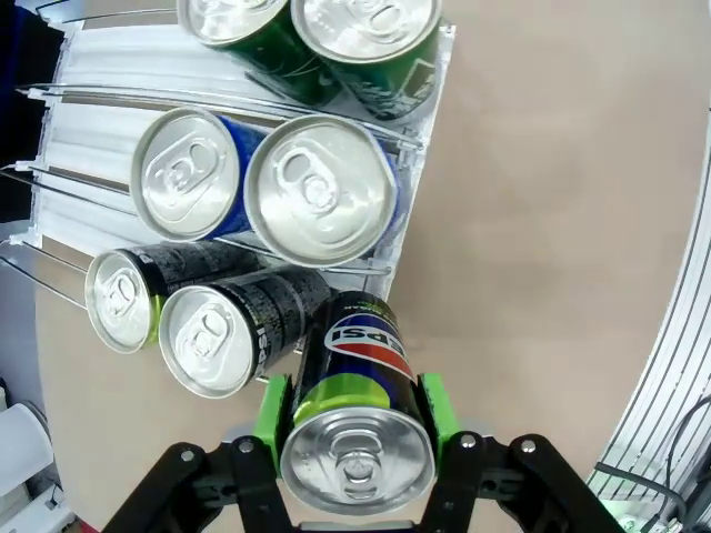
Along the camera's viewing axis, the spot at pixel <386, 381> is 4.8 in out.
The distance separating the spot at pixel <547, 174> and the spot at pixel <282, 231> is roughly 7.8 in.
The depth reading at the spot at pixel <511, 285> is 10.4 in.
